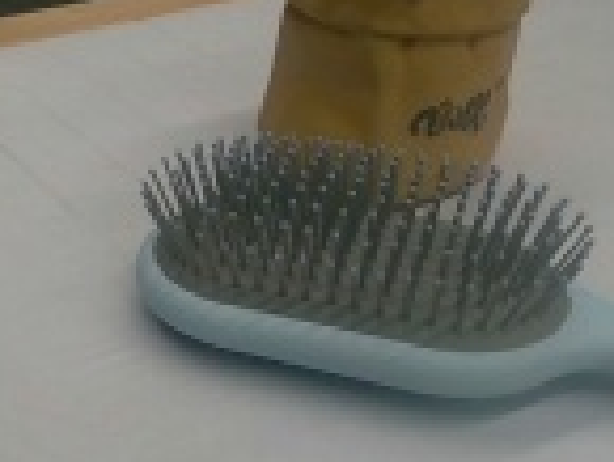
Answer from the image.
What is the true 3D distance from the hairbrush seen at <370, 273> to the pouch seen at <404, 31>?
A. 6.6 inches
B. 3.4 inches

B. 3.4 inches

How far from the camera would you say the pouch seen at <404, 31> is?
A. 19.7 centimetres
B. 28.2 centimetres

B. 28.2 centimetres

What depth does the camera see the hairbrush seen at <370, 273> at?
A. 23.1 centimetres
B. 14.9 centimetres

A. 23.1 centimetres

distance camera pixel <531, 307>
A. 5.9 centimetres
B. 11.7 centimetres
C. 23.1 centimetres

C. 23.1 centimetres

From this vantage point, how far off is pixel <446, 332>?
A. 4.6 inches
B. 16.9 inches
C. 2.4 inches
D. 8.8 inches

D. 8.8 inches

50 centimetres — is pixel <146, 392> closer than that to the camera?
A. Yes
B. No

A. Yes

